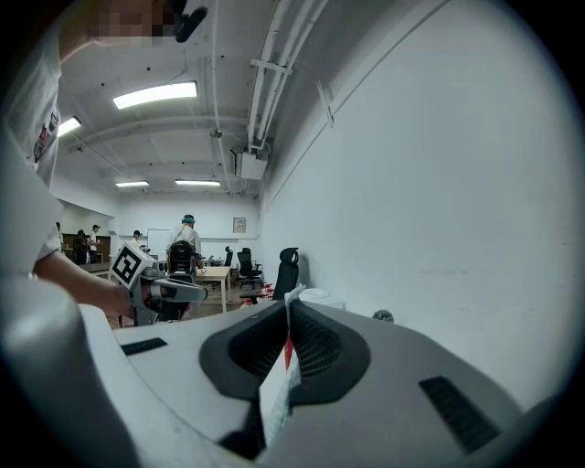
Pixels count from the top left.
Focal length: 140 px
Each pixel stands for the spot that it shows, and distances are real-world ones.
Q: dist point [271, 241] to point [208, 129]? Use a full sentence.
A: Taking depth into account, point [271, 241] and point [208, 129] are 2.74 meters apart.
Q: How far from the camera would you say point [175, 158] is? Use a full sentence.
A: The depth of point [175, 158] is 2.86 meters.
Q: From the camera, how far is point [208, 129]? Use a full sentence.
A: Point [208, 129] has a depth from the camera of 2.18 meters.
Q: Check the photo: how much farther is point [196, 198] than point [192, 180]? Use a full sentence.
A: The extra depth of point [196, 198] over point [192, 180] is 1.36 meters.
